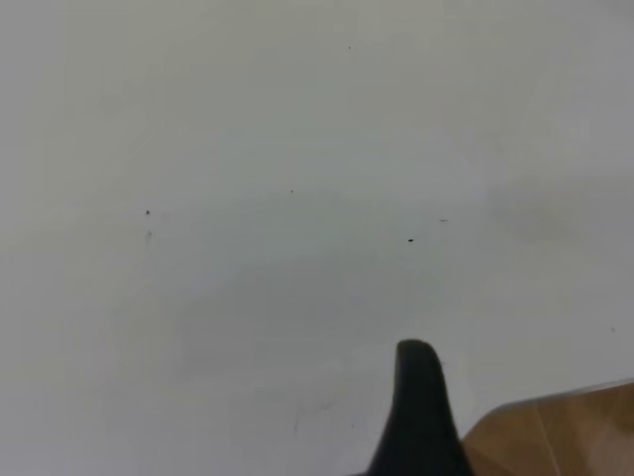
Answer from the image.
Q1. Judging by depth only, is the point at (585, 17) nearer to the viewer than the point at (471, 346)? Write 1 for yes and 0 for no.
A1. 0

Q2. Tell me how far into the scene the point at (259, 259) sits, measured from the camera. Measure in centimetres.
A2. 47.2 cm

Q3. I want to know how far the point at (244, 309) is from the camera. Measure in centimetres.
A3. 45.4 cm

